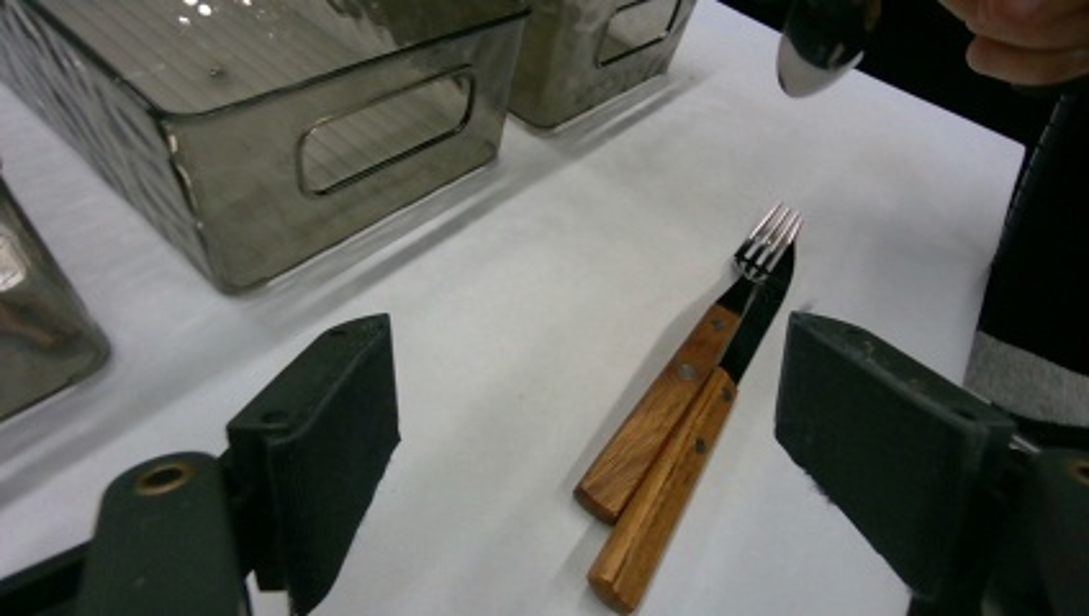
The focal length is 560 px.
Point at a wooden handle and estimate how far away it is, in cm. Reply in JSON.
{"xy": [622, 571], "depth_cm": 15.7}
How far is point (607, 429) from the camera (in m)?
0.20
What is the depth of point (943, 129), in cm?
42.9
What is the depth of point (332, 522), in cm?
7.5
